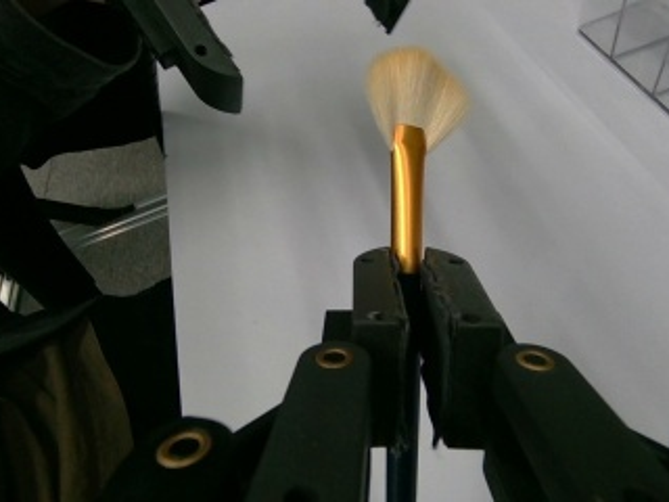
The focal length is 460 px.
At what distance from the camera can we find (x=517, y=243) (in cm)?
22.2

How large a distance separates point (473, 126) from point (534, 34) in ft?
0.32

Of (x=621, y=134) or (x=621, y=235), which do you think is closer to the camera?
(x=621, y=235)

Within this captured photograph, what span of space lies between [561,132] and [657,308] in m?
0.11

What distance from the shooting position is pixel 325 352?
0.226 feet

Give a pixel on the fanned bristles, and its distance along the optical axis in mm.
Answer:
(417, 95), 90 mm

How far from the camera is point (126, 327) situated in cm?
40.1

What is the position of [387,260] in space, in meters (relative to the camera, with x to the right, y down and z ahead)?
(0.011, 0.002, 0.092)

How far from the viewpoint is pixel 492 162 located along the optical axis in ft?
0.84

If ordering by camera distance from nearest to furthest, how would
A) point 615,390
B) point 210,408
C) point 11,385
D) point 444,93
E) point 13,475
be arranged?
point 444,93 < point 615,390 < point 210,408 < point 13,475 < point 11,385

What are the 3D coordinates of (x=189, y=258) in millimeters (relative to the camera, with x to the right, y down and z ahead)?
(-87, 4, 279)

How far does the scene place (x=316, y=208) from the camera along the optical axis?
27.2 centimetres

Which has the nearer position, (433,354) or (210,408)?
(433,354)

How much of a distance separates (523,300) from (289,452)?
0.591 feet

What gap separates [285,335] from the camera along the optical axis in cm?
23.1

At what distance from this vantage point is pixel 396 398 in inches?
2.86

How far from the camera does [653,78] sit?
24.0 cm

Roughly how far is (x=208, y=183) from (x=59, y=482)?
21.6 cm
